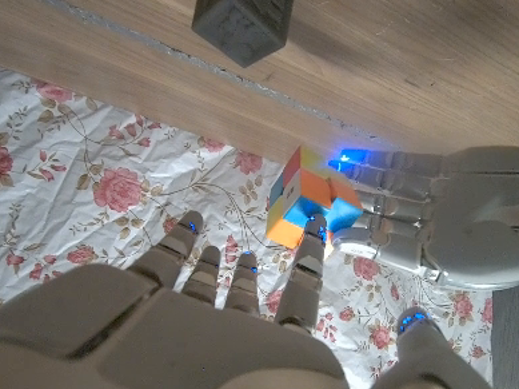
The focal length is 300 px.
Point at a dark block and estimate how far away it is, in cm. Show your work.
Position in the image: (243, 19)
Endpoints: (192, 28), (288, 28)
Apparent span = 288 − 192 = 96 px
Real span ≈ 7.2 cm
Depth = focal length × real span ÷ apparent span = 300 × 7.2 ÷ 96 = 22.5 cm
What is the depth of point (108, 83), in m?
0.471
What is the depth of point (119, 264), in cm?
56.9
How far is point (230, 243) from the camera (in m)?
0.634
